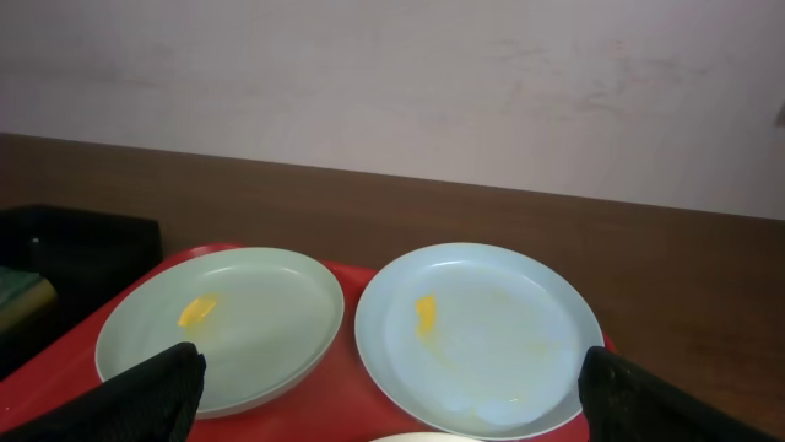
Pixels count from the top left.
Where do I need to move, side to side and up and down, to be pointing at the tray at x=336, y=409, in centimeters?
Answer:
Left by 3.6 centimetres / down by 15.9 centimetres.
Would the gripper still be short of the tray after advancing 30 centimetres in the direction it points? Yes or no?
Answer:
No.
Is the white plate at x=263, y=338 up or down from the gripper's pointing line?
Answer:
Down.
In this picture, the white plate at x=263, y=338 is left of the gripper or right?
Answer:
Left.
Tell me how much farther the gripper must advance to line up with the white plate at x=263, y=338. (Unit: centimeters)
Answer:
18.3 centimetres.
